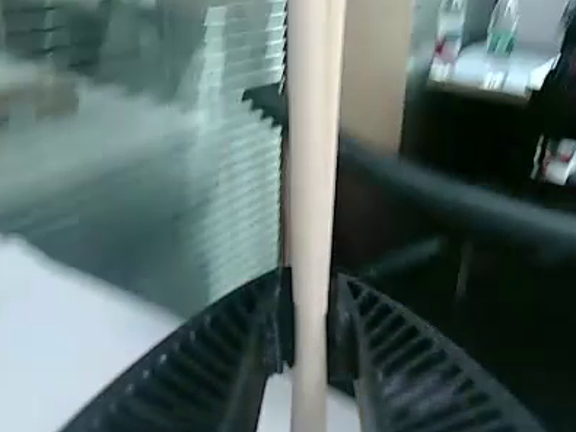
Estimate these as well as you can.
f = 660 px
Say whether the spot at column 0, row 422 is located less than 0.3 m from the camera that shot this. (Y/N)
N
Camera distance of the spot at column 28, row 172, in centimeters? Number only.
86
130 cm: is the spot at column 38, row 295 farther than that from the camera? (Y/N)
N
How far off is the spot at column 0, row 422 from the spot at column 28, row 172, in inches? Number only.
17
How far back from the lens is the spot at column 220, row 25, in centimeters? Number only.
105
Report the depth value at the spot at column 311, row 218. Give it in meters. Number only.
0.13
